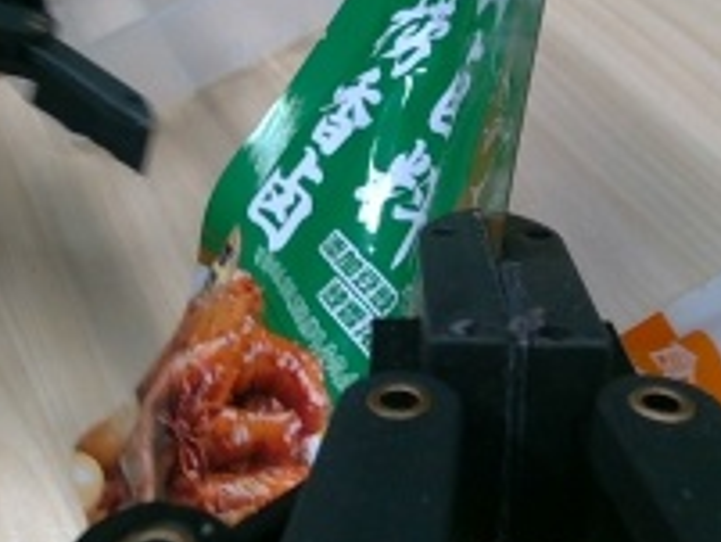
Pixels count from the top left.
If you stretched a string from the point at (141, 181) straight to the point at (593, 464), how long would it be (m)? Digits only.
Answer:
0.281
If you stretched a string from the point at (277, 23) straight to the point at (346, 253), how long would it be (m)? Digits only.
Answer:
0.188
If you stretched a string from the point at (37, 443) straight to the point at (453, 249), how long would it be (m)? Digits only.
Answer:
0.210
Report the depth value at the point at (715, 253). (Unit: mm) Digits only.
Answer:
252
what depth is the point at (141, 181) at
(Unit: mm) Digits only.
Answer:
323
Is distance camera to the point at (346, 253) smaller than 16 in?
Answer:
Yes.
